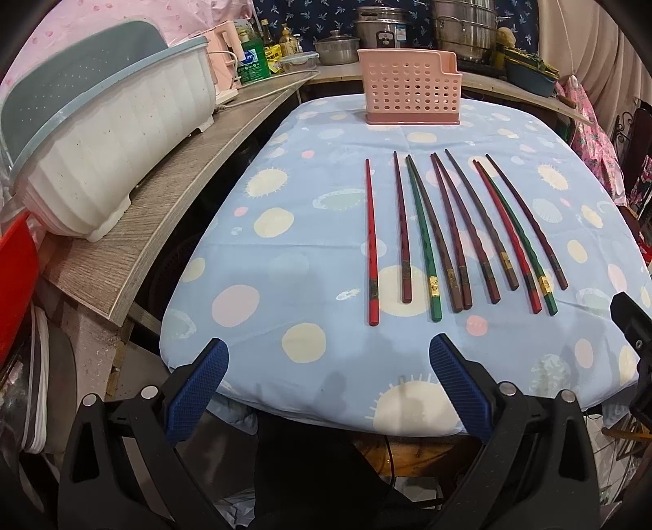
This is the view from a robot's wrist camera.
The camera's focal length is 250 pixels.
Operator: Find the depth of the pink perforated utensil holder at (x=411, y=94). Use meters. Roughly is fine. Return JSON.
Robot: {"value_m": 0.35}
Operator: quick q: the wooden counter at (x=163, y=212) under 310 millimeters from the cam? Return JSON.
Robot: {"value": true}
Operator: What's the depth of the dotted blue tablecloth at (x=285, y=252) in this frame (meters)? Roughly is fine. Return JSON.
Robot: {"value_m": 0.25}
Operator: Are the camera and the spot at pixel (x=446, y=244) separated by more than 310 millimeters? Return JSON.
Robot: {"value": false}
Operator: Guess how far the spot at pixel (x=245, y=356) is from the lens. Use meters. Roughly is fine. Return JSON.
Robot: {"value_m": 0.19}
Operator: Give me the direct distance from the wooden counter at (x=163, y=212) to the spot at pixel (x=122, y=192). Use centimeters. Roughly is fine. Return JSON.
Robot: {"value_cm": 10}
